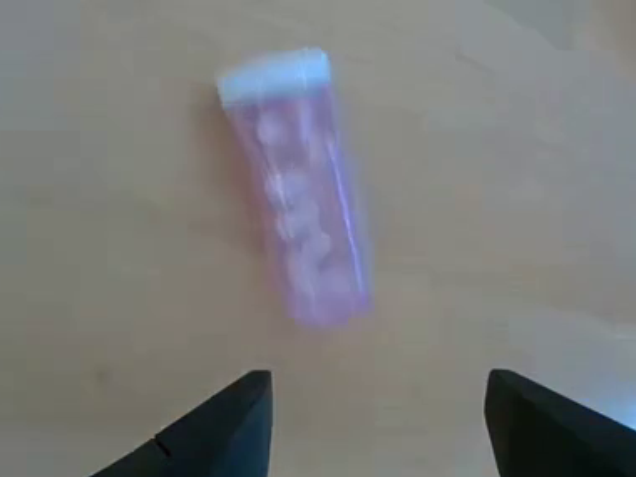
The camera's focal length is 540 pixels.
Estimate the actual length of the pink bottle. I need it in inches. Round it. Don't use digits.

Three inches.

